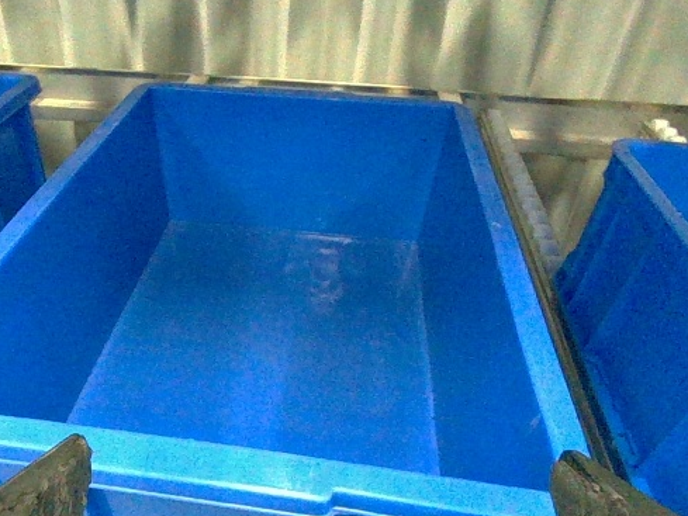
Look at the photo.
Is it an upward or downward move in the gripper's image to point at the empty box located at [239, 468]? Down.
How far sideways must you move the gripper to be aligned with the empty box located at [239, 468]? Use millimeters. 19mm to the left.
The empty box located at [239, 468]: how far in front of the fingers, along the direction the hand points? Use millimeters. About 102mm.
